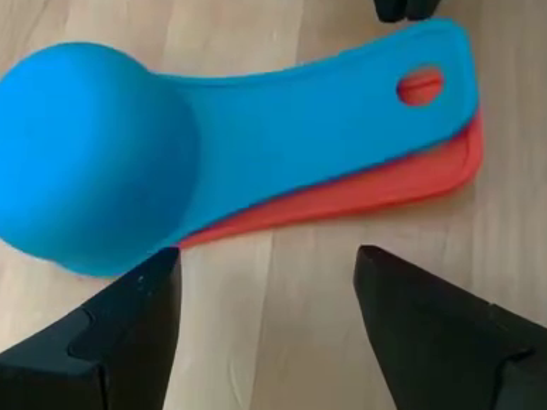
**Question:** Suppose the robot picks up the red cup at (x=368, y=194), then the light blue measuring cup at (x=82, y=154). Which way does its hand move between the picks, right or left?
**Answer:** Left

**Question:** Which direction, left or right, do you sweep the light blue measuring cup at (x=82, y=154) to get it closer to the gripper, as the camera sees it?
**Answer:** Right

